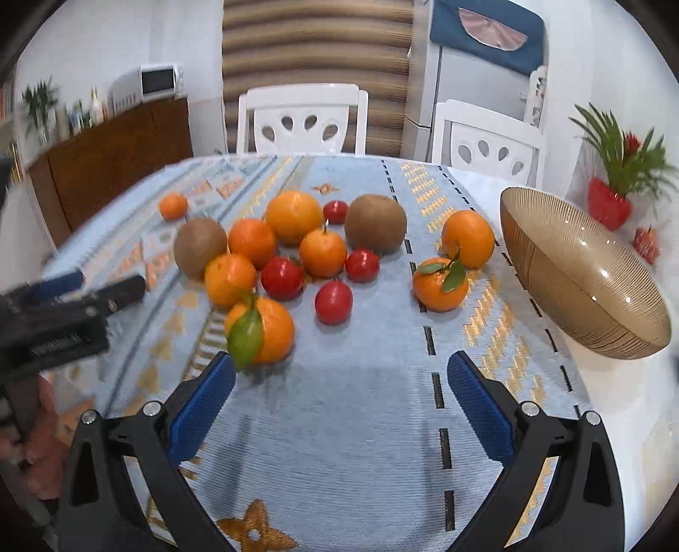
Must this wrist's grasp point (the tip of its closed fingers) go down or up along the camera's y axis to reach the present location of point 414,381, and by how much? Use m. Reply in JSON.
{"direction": "down", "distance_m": 0.029}

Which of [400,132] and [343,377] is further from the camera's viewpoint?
[400,132]

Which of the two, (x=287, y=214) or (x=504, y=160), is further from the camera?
(x=504, y=160)

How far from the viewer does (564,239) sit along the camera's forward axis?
10.37 inches

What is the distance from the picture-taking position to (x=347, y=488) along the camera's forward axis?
0.352 feet

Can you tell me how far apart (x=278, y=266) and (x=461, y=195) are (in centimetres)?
35.3

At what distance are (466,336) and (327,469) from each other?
0.457ft

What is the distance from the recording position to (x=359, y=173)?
0.441m

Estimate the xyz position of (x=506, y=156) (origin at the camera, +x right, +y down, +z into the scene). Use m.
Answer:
(0.463, -0.349, 0.567)

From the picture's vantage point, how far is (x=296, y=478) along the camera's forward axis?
0.360ft

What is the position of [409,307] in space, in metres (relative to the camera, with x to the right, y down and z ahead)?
(0.056, 0.021, 0.207)

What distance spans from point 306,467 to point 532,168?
850mm

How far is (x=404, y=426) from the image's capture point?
135 millimetres

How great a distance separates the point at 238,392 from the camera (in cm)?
14.6

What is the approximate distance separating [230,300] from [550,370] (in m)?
0.264

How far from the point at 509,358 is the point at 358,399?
123 mm

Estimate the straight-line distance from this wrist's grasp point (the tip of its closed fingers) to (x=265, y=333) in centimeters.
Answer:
4.7

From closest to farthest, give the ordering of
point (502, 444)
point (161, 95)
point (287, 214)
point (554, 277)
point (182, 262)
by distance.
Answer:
point (502, 444), point (554, 277), point (182, 262), point (287, 214), point (161, 95)

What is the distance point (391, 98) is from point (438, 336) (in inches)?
67.96

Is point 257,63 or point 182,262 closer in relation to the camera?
point 182,262

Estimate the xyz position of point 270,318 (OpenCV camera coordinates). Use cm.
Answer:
(-4.1, 2.2, 15.0)

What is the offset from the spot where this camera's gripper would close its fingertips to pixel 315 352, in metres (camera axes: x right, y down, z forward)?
(-0.018, 0.012, 0.044)

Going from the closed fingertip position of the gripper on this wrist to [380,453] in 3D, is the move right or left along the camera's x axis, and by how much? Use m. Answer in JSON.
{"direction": "right", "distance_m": 0.021}

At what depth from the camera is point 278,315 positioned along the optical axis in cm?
15.4

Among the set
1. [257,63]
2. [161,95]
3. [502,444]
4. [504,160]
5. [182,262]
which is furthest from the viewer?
[257,63]

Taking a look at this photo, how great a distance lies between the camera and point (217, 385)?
8.9cm

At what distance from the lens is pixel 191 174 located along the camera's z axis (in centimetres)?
45.6
